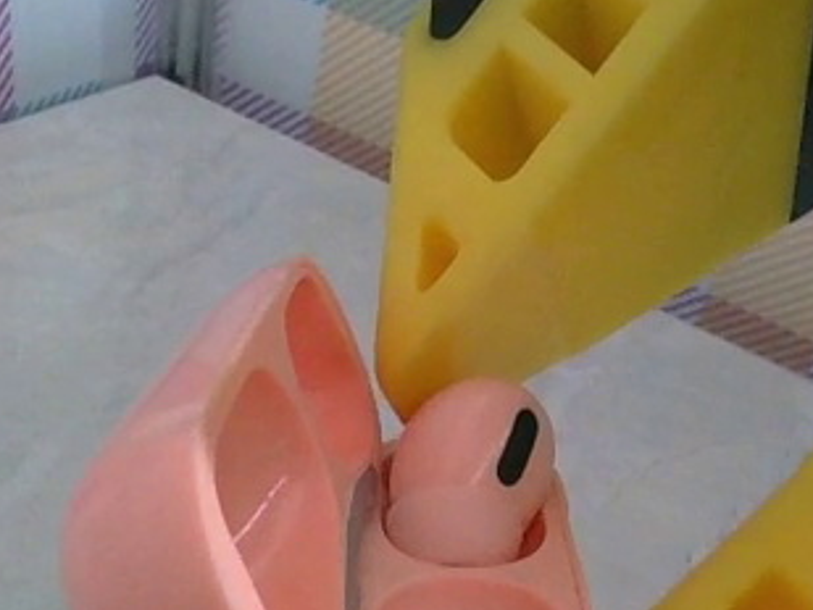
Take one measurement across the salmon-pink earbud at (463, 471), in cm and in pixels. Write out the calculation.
True size ≈ 1.5 cm
Opposite edges: (390, 471), (553, 471)
Size in pixels = 553 − 390 = 163 px
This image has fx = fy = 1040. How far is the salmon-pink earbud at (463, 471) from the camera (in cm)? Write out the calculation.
Depth = focal length × true size ÷ size in pixels = 1040 × 1.5 ÷ 163 = 9.6 cm
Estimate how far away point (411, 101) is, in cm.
10.0
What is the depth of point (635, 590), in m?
0.474
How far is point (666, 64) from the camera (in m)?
0.090
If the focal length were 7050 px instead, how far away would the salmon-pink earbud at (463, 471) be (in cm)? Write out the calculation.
Depth = focal length × true size ÷ size in pixels = 7050 × 1.5 ÷ 163 = 64.9 cm
